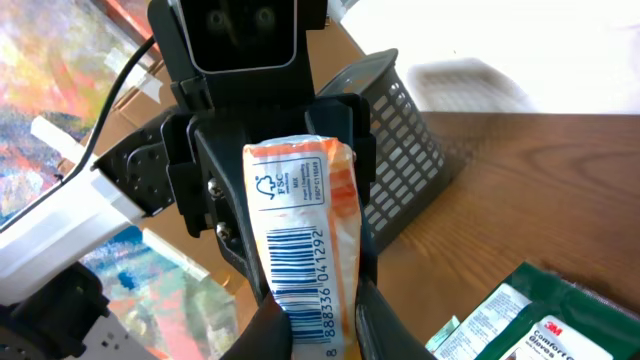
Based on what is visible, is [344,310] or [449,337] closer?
[344,310]

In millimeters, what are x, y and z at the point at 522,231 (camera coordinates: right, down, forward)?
(299, 77, 468)

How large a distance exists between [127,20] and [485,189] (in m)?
0.927

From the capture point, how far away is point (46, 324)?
12.12 inches

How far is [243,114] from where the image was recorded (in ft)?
0.465

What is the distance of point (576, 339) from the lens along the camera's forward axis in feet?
0.984

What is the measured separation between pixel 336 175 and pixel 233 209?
5.5cm

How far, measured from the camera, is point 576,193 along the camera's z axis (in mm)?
449

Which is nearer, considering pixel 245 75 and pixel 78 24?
pixel 245 75

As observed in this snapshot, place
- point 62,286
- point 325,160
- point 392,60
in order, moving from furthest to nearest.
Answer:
point 392,60
point 62,286
point 325,160

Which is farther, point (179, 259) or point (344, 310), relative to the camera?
point (179, 259)

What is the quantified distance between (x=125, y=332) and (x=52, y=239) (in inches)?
7.37

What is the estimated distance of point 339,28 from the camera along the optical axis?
0.934 meters

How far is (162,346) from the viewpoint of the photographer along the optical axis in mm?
1006

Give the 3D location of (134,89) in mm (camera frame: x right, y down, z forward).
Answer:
(-475, -231, 838)

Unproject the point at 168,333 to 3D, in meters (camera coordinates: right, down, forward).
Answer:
(-0.464, 0.485, 1.006)

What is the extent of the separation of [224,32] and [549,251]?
1.555 feet

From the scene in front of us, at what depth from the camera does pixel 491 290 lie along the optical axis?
0.439m

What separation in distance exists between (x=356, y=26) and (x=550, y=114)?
0.551 metres

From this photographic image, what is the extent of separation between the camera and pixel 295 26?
13.2 cm

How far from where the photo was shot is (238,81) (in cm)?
14.4

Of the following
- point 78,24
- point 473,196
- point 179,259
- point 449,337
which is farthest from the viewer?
point 179,259
